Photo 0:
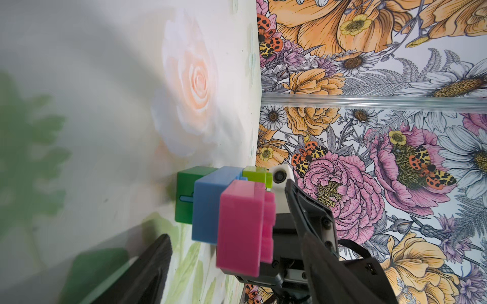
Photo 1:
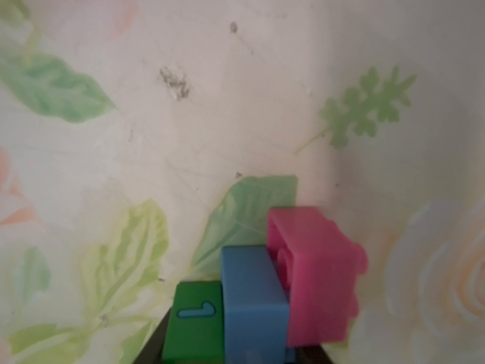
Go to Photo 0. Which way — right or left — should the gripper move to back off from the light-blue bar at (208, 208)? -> right
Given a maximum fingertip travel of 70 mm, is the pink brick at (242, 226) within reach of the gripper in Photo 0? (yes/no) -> Yes
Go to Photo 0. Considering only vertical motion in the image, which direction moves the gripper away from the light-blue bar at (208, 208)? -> down
